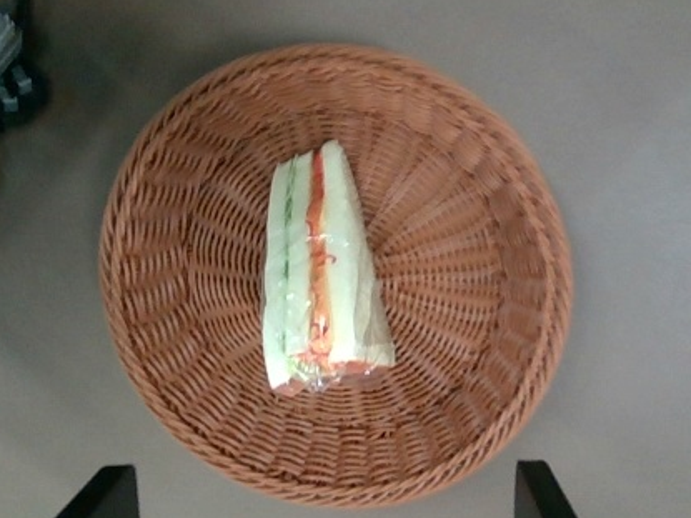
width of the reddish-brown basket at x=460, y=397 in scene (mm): 289
